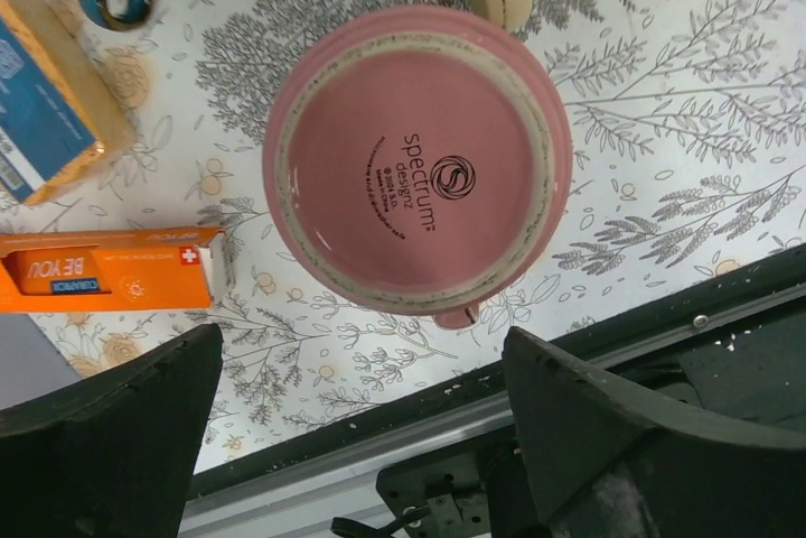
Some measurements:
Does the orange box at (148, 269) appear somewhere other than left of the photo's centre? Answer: No.
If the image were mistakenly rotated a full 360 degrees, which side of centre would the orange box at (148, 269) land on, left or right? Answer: Left.
